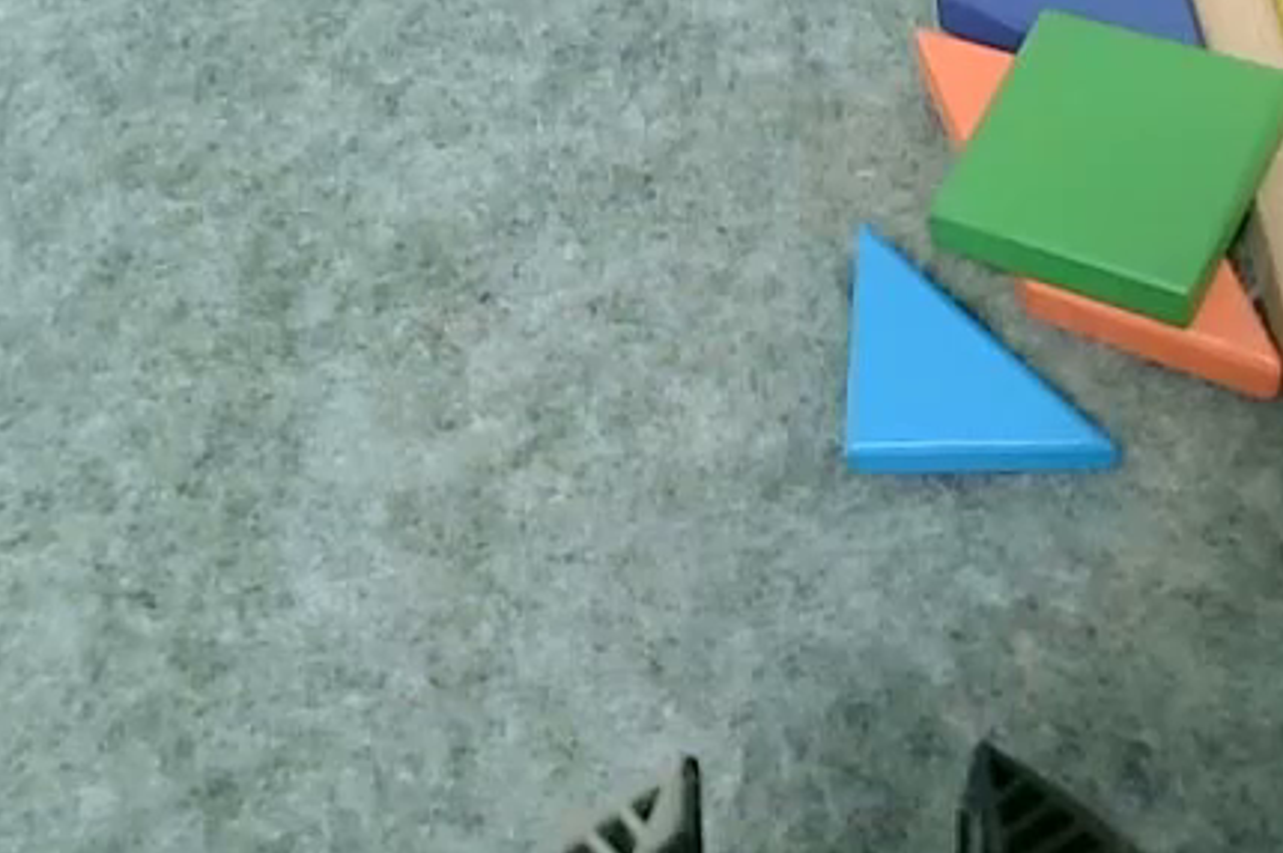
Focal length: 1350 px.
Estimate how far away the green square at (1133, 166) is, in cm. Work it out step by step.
Actual size ≈ 3.3 cm
Edges: (987, 118), (1247, 205)
Size in the image = √((1247 − 987)² + (205 − 118)²) = 274 px
Depth = focal length × actual size ÷ size in the image = 1350 × 3.3 ÷ 274 = 16.3 cm
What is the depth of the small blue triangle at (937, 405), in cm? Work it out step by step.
Actual size ≈ 2.1 cm
Edges: (882, 469), (995, 338)
Size in the image = √((995 − 882)² + (469 − 338)²) = 173 px
Depth = focal length × actual size ÷ size in the image = 1350 × 2.1 ÷ 173 = 16.4 cm
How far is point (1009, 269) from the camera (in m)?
0.167
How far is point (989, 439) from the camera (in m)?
0.157
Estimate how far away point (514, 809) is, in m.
0.153
